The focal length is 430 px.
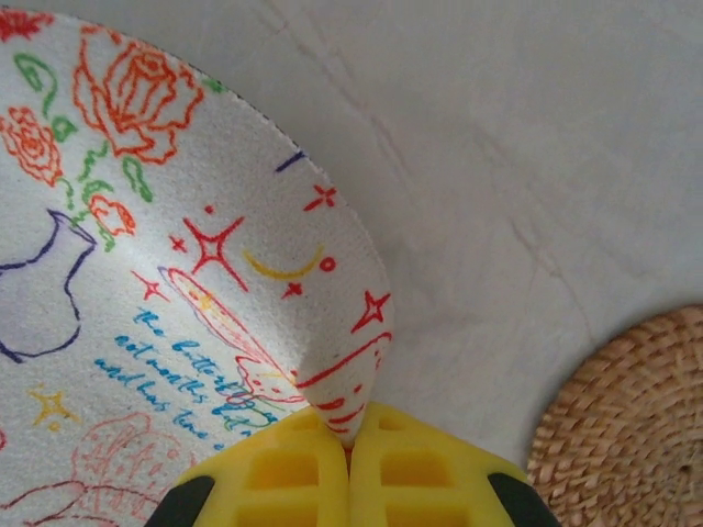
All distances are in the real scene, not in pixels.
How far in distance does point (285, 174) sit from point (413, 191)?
0.052 meters

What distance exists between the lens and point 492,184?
0.373ft

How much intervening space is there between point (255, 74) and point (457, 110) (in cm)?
5.0

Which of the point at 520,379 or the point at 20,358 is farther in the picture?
the point at 520,379

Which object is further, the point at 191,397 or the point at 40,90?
the point at 191,397

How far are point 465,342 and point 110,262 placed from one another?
9.3cm

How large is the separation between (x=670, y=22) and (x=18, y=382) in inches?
7.47

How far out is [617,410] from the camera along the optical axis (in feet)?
0.421

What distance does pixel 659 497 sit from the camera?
137 millimetres

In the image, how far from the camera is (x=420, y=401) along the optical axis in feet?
0.410

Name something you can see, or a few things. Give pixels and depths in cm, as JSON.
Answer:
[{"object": "illustrated cloth coaster", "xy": [165, 275], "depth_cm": 8.5}]

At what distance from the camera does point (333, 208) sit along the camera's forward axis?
2.66 inches

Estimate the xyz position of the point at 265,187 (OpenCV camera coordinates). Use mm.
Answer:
(-12, -12, 67)

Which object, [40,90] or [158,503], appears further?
[158,503]

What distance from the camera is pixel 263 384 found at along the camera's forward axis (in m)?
0.106

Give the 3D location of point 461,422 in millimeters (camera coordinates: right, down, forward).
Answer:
(35, 47, 129)

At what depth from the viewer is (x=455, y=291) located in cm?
11.9

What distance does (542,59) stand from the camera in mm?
109
